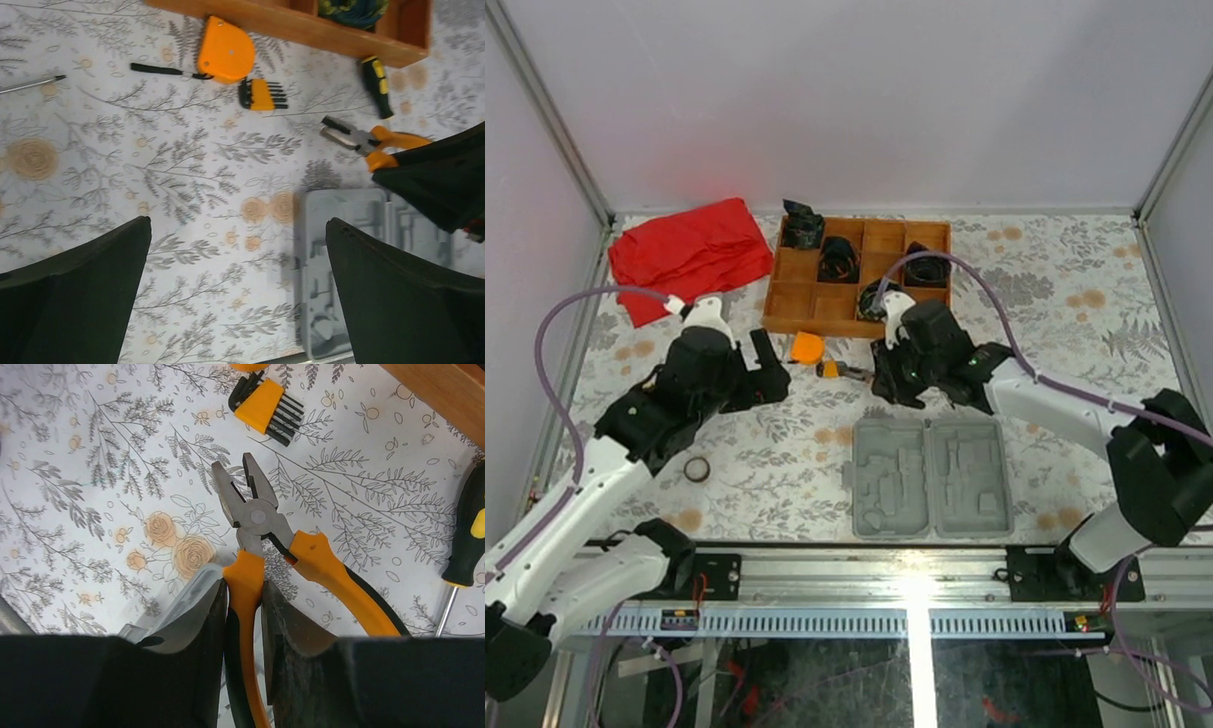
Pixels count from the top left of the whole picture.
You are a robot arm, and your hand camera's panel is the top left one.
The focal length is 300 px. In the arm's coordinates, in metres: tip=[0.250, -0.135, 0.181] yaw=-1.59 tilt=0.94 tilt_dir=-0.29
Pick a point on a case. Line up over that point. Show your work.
Case: at (320, 273)
Going straight down, the gripper lands at: (183, 205)
Error right in the picture ≈ 0.165 m
Error up in the picture ≈ -0.085 m
Picture right, in the arm's axes = (cos(yaw), sin(yaw)) = (cos(-1.59), sin(-1.59)) = (-0.019, -1.000)
Picture up, in the arm's axes = (-sin(yaw), cos(yaw)) = (1.000, -0.019)
Move = error right * picture right + error up * picture up = 0.165 * (-0.019, -1.000) + (-0.085) * (1.000, -0.019) = (-0.088, -0.163) m
Target = tip + move = (0.250, -0.135) + (-0.088, -0.163) = (0.162, -0.298) m
Length of the move = sqrt((-0.088)^2 + (-0.163)^2) = 0.185 m
Lined up already (within 0.02 m)? 0.185 >= 0.02, so no
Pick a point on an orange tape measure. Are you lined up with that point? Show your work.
Orange tape measure: at (225, 51)
Going straight down, the gripper lands at: (183, 205)
Error right in the picture ≈ 0.038 m
Error up in the picture ≈ 0.160 m
Picture right, in the arm's axes = (cos(yaw), sin(yaw)) = (cos(-1.59), sin(-1.59)) = (-0.019, -1.000)
Picture up, in the arm's axes = (-sin(yaw), cos(yaw)) = (1.000, -0.019)
Move = error right * picture right + error up * picture up = 0.038 * (-0.019, -1.000) + 0.160 * (1.000, -0.019) = (0.159, -0.041) m
Target = tip + move = (0.250, -0.135) + (0.159, -0.041) = (0.409, -0.176) m
Length of the move = sqrt(0.159^2 + (-0.041)^2) = 0.164 m
Lined up (within 0.02 m)? 0.164 >= 0.02, so no
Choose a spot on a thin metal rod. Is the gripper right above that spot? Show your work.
Thin metal rod: at (31, 83)
Going straight down, the gripper lands at: (183, 205)
Error right in the picture ≈ -0.137 m
Error up in the picture ≈ 0.110 m
Picture right, in the arm's axes = (cos(yaw), sin(yaw)) = (cos(-1.59), sin(-1.59)) = (-0.019, -1.000)
Picture up, in the arm's axes = (-sin(yaw), cos(yaw)) = (1.000, -0.019)
Move = error right * picture right + error up * picture up = -0.137 * (-0.019, -1.000) + 0.110 * (1.000, -0.019) = (0.113, 0.135) m
Target = tip + move = (0.250, -0.135) + (0.113, 0.135) = (0.363, 0.000) m
Length of the move = sqrt(0.113^2 + 0.135^2) = 0.176 m
Lined up (within 0.02 m)? 0.176 >= 0.02, so no
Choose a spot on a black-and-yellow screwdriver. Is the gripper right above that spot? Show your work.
Black-and-yellow screwdriver: at (376, 83)
Going straight down, the gripper lands at: (183, 205)
Error right in the picture ≈ 0.240 m
Error up in the picture ≈ 0.154 m
Picture right, in the arm's axes = (cos(yaw), sin(yaw)) = (cos(-1.59), sin(-1.59)) = (-0.019, -1.000)
Picture up, in the arm's axes = (-sin(yaw), cos(yaw)) = (1.000, -0.019)
Move = error right * picture right + error up * picture up = 0.240 * (-0.019, -1.000) + 0.154 * (1.000, -0.019) = (0.149, -0.243) m
Target = tip + move = (0.250, -0.135) + (0.149, -0.243) = (0.399, -0.378) m
Length of the move = sqrt(0.149^2 + (-0.243)^2) = 0.285 m
Lined up (within 0.02 m)? 0.285 >= 0.02, so no
